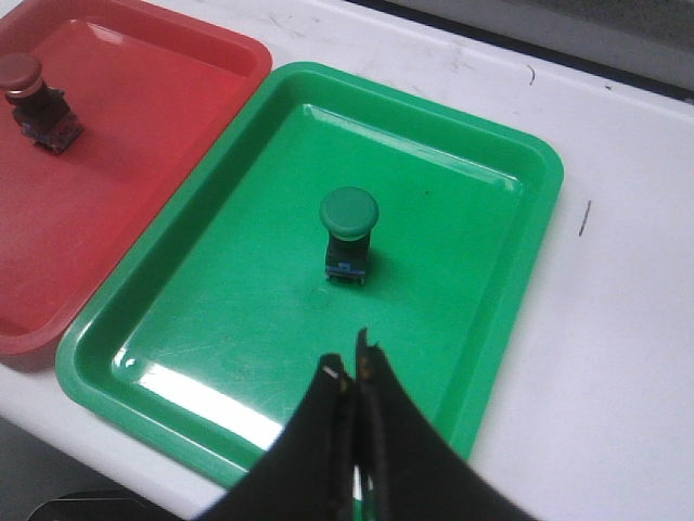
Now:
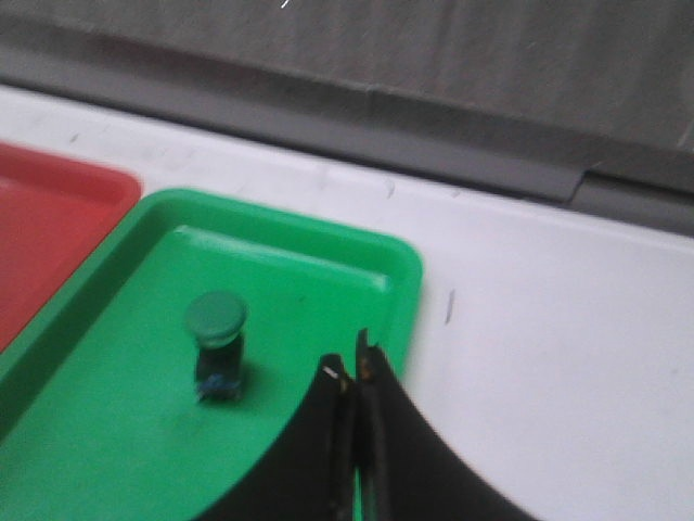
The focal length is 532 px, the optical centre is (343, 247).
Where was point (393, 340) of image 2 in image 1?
[522, 248]
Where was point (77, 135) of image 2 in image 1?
out of view
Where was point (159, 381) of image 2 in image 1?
[292, 256]
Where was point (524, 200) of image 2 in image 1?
[685, 99]
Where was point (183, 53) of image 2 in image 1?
out of view
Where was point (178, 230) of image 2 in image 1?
[306, 108]
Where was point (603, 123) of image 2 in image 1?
out of view
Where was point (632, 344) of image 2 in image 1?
out of view
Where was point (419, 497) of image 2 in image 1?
on the gripper
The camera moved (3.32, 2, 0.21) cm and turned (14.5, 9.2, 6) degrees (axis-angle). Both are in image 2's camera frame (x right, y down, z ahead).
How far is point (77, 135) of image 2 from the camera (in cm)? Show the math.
Same point in image 1: out of view, so can't triangulate
Depth ≈ 59.0 cm
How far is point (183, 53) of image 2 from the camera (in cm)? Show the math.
Same point in image 1: out of view, so can't triangulate
Depth ≈ 55.0 cm
